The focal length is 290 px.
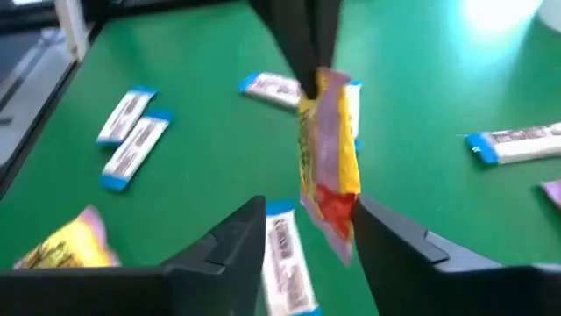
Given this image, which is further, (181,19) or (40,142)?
(181,19)

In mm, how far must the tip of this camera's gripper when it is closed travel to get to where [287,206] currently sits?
125

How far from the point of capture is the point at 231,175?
260 millimetres

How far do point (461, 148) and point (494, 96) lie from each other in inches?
3.16

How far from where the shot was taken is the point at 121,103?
1.068 ft

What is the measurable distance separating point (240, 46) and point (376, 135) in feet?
0.75

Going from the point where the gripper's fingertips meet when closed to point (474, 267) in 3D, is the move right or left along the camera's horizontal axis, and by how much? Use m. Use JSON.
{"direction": "right", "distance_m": 0.028}

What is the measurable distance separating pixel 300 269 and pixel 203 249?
0.486 feet

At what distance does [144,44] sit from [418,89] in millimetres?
383

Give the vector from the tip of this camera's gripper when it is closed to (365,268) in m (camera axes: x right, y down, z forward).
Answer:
(0.015, 0.017, -0.019)

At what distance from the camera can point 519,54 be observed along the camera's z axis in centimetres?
31.0

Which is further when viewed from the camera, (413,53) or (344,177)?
(413,53)

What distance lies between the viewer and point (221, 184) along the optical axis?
10.05 inches

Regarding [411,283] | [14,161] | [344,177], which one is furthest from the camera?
[14,161]

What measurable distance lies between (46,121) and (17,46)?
0.24 metres

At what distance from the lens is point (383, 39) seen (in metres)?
0.35

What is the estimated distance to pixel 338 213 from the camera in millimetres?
115

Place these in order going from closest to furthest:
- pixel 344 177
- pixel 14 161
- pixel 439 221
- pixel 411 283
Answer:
pixel 411 283 < pixel 344 177 < pixel 439 221 < pixel 14 161

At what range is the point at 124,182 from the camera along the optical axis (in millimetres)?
261

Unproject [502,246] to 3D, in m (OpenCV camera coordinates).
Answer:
(0.153, 0.062, 0.198)

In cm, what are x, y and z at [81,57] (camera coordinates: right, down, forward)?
(-29.8, -14.7, 41.2)

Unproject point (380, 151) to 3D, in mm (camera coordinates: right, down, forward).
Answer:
(86, -6, 257)

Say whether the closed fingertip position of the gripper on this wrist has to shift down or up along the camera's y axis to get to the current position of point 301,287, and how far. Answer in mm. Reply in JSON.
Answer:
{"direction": "down", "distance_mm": 68}

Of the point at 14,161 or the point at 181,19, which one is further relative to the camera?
the point at 181,19

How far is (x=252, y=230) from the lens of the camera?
0.08 meters

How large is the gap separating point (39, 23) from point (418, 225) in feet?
2.14

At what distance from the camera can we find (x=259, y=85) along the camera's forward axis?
1.041 feet
